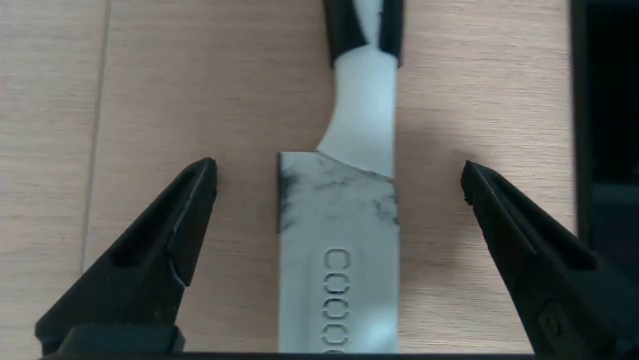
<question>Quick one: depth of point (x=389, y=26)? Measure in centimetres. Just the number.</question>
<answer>12.9</answer>
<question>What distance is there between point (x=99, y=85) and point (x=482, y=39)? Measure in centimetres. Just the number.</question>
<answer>17.5</answer>
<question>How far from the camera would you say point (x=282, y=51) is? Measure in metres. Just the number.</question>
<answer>0.149</answer>
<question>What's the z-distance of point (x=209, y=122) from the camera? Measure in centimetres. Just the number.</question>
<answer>14.9</answer>
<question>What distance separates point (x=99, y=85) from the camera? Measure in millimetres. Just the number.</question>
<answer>149</answer>
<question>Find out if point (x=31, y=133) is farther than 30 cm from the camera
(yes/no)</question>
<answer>no</answer>
